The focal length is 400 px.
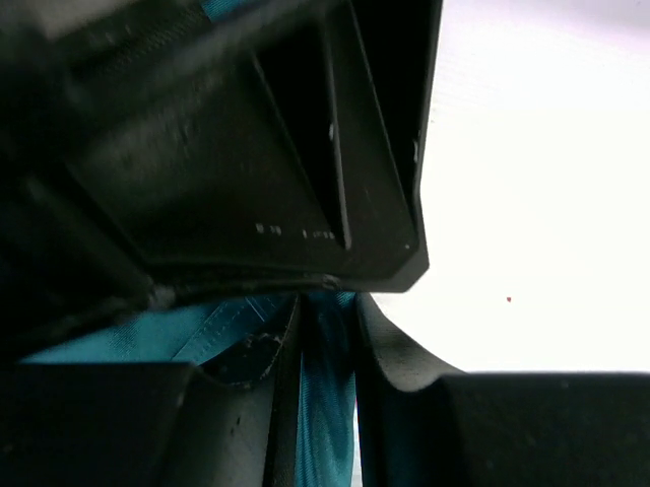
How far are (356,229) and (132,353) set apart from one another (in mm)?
115

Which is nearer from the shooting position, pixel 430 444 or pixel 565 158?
pixel 430 444

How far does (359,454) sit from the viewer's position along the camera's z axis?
15.2 cm

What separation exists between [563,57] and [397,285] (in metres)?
0.141

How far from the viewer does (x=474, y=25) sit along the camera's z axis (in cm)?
16.3

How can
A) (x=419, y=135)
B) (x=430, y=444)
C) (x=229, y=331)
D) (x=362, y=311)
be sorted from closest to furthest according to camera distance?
(x=430, y=444) < (x=419, y=135) < (x=362, y=311) < (x=229, y=331)

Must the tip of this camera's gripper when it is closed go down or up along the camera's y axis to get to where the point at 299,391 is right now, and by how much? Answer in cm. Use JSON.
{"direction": "down", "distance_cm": 3.1}

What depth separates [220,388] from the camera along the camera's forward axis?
0.137ft

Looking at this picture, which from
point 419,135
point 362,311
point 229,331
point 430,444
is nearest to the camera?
point 430,444

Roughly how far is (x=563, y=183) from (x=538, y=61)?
0.172 ft

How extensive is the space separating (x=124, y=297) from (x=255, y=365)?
0.038 metres

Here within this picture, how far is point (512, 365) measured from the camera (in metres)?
0.165

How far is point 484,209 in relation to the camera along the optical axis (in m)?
0.163

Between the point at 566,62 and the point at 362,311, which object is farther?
the point at 566,62

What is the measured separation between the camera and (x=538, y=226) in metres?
0.166

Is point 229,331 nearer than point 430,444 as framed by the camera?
No

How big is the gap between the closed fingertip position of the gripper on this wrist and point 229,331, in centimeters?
4.0

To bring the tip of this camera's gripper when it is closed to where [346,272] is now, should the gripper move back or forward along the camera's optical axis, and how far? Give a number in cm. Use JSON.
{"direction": "back", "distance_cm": 6.7}

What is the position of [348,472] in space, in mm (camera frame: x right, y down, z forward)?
(7, 86, 150)

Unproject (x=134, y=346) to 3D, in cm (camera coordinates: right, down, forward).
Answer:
(-7.5, 3.9, 15.0)

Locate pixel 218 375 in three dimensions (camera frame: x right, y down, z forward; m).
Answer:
(-0.020, 0.023, 0.071)

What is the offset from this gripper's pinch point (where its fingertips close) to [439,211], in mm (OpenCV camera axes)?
(46, -32, 12)

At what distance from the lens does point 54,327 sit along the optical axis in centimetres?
4.2

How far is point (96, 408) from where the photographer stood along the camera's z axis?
0.032 meters

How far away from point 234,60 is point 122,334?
0.130 metres

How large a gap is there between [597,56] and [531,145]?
50 millimetres

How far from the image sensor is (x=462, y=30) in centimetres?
16.3
